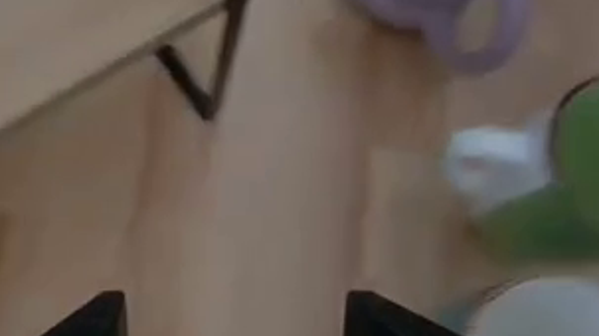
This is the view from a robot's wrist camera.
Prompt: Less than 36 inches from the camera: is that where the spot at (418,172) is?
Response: yes

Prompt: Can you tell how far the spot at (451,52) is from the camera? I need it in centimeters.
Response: 41 centimeters

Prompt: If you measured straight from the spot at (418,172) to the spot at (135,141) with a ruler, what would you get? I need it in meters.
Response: 0.18 meters

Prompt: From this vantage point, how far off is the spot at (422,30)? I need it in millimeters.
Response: 425 millimeters

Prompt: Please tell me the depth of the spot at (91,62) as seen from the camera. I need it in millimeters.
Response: 237 millimeters

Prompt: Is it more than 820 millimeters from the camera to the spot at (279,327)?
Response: no

